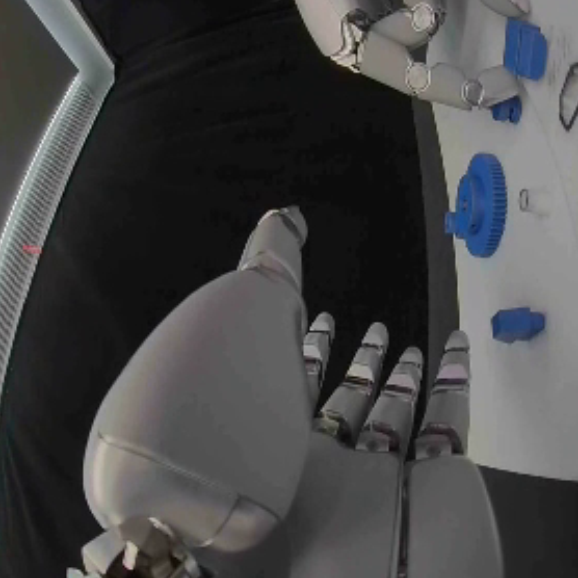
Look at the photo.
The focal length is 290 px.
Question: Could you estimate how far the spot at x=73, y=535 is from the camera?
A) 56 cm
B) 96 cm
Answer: A)

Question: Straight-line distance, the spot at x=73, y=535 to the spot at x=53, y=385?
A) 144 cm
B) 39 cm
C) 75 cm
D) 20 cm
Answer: B)

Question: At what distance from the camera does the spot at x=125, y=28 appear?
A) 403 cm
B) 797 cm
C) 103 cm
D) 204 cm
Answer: C)

